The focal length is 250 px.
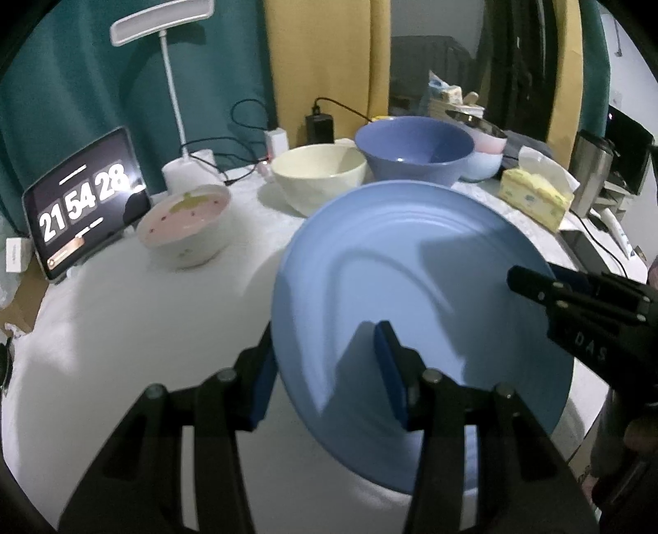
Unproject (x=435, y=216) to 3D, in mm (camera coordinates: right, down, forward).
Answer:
(82, -38, 177)

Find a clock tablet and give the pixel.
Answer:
(82,206)

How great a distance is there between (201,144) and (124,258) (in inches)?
9.30

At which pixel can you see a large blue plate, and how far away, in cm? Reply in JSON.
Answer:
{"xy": [411, 267], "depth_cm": 15.9}

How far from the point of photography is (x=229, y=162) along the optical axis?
1.412 feet

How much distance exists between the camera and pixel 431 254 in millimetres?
164

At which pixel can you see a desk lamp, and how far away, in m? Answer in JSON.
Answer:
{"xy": [180, 123], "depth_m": 0.308}

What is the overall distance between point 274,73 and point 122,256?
0.385m

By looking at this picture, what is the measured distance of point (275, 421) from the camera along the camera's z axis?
5.87 inches

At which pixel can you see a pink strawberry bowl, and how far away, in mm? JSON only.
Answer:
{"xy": [184, 222], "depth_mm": 296}

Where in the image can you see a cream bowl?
[318,177]

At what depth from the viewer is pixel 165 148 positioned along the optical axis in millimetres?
355

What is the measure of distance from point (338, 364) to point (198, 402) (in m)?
0.068

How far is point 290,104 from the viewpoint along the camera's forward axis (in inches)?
15.17

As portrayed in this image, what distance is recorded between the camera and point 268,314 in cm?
21.8

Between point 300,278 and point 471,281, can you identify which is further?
point 471,281

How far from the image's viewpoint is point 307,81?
0.359 meters

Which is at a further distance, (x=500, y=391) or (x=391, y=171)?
(x=391, y=171)

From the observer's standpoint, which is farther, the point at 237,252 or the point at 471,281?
the point at 237,252

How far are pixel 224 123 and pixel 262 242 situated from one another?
0.886ft

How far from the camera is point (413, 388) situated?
72mm

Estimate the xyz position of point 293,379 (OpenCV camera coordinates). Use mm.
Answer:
(-13, 45, 91)
